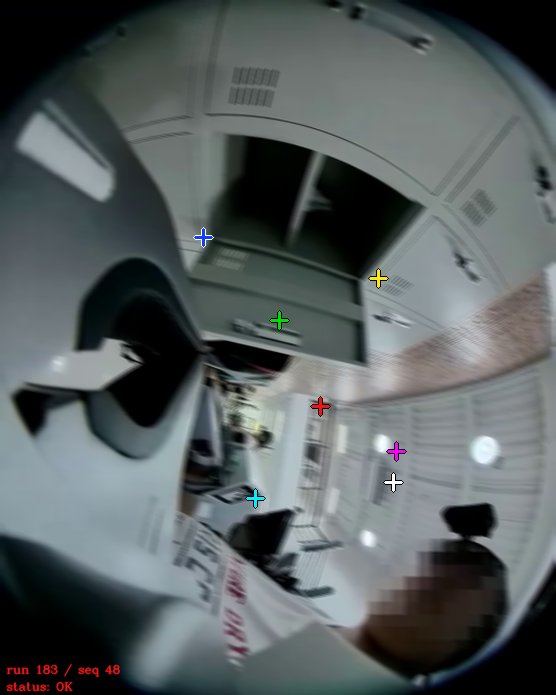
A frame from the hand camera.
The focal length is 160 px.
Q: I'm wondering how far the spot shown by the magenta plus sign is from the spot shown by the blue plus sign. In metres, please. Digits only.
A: 6.29
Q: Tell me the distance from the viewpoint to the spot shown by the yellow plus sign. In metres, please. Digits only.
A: 0.39
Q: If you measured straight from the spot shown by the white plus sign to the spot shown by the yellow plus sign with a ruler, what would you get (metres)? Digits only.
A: 6.27
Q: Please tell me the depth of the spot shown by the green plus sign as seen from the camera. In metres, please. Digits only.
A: 0.32
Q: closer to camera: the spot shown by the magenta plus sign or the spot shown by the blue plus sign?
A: spot shown by the blue plus sign
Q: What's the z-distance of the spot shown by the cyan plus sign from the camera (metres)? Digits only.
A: 0.19
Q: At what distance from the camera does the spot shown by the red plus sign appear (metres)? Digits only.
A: 5.57
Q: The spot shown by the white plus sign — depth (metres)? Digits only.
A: 3.57
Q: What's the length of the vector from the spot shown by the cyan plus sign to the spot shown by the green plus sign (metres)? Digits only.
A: 0.31
